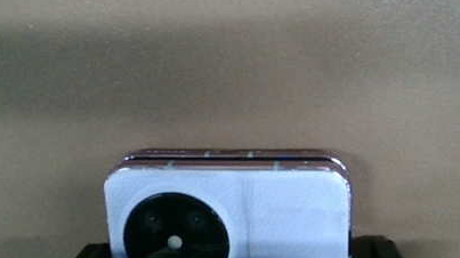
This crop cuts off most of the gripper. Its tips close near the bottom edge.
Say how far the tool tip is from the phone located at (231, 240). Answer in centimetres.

3.8cm.

